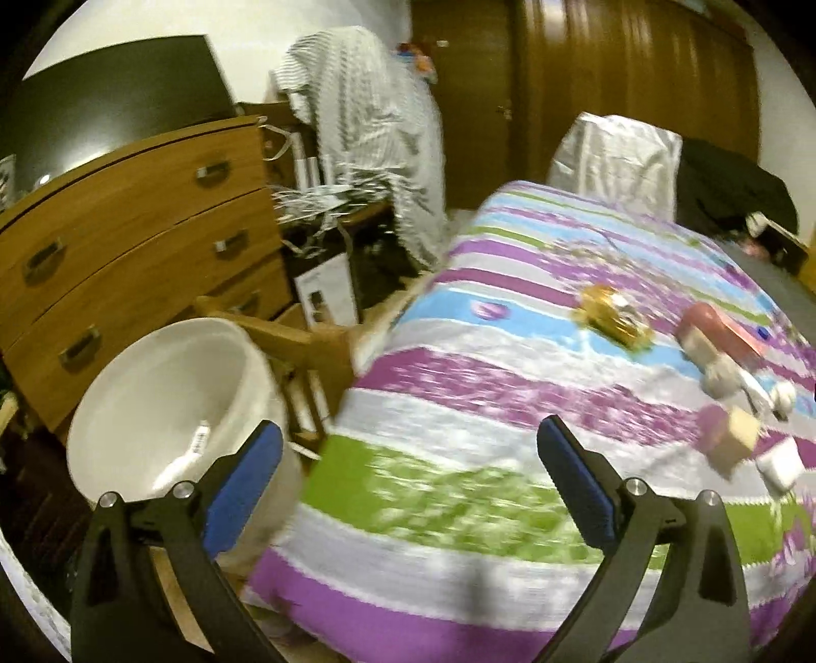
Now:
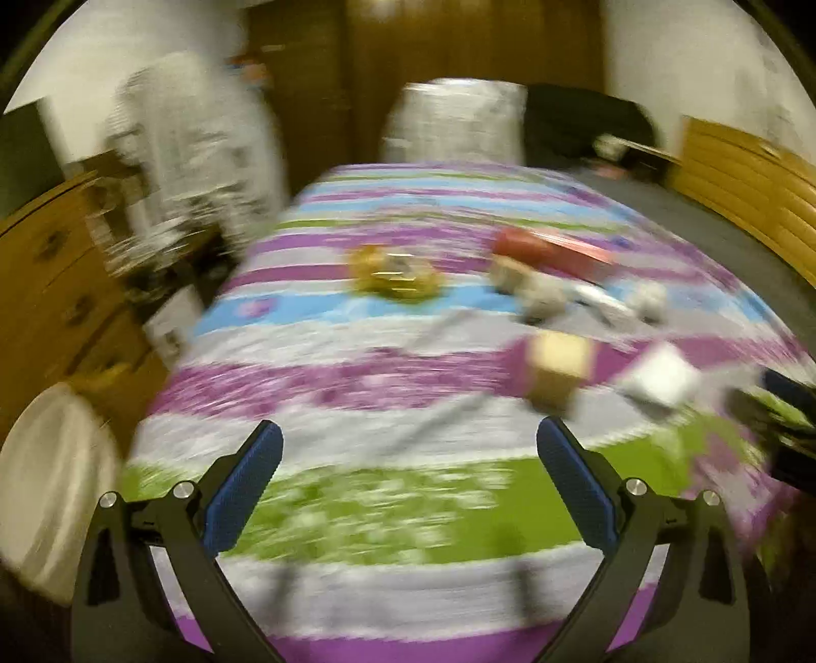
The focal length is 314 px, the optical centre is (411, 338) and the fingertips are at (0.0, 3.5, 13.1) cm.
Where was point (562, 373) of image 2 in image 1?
[740, 443]
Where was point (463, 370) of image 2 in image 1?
[669, 421]
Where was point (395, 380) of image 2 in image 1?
[628, 417]
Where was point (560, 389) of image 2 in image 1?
[733, 455]
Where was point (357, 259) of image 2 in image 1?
[593, 296]
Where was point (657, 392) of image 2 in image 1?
[780, 475]
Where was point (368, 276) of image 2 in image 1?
[598, 314]
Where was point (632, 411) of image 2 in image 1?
[763, 485]
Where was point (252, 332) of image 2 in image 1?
[490, 334]
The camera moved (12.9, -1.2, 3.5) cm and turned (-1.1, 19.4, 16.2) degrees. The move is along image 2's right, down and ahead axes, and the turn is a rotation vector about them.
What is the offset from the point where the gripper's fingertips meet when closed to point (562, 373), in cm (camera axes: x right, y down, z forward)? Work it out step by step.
Same point in image 1: (740, 443)
Lens distortion: too large to triangulate
Depth by eye ≈ 18.8 cm
Right of the camera ≈ 10.0 cm
Down from the camera ≈ 2.3 cm
From the fingertips = (right, down, depth) - fingertips = (10.0, 2.3, 18.8) - (0.0, 3.5, 13.1) = (10.0, -1.2, 5.7) cm
Between the fingers? no
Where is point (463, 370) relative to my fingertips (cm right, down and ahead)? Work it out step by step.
Same point in image 1: (669, 421)
Lens distortion: too large to triangulate
Depth by eye ≈ 23.7 cm
Right of the camera = (x - centre x) · depth / focal length = (463 - 411) · 23.7 / 314 = 3.9 cm
Down from the camera = (y - centre y) · depth / focal length = (370 - 338) · 23.7 / 314 = 2.4 cm
From the fingertips = (right, down, depth) - fingertips = (3.9, 2.4, 23.7) - (0.0, 3.5, 13.1) = (3.9, -1.1, 10.6) cm
Between the fingers? no
